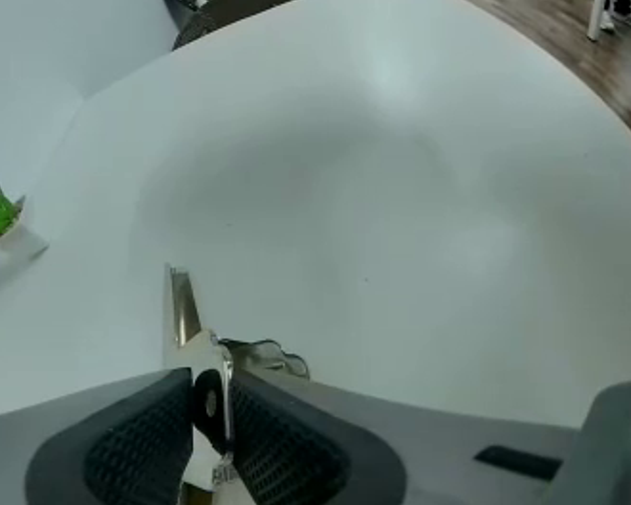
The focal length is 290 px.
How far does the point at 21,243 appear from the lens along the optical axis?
18.2cm

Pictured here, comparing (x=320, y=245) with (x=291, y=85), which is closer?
(x=320, y=245)

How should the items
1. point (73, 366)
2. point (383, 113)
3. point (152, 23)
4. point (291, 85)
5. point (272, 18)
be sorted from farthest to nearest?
point (152, 23) → point (272, 18) → point (291, 85) → point (383, 113) → point (73, 366)

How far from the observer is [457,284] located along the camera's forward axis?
0.154 metres

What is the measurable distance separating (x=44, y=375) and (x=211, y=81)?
0.348 metres

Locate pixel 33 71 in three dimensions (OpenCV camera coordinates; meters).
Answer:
(-0.432, -0.306, 0.266)

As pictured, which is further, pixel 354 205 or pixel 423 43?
pixel 423 43

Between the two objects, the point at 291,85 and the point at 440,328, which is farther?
the point at 291,85

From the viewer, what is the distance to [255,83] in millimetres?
271

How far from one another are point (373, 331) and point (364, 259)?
0.130ft

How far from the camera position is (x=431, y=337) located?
0.472 feet

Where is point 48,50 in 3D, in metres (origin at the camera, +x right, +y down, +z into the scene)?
(-0.447, -0.379, 0.298)

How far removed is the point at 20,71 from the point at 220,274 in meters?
0.488

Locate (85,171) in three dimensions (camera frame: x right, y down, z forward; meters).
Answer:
(-0.263, -0.097, 0.257)

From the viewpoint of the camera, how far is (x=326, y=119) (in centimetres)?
22.5

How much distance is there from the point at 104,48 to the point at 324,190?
726mm

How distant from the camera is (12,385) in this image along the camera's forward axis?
0.446 feet

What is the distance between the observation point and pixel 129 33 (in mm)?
604

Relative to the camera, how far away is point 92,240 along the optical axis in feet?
0.653

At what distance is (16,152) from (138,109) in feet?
0.640

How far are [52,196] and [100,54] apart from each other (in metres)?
0.487

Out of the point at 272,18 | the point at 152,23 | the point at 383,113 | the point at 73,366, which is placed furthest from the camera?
the point at 152,23

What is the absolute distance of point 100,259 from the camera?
0.614 ft
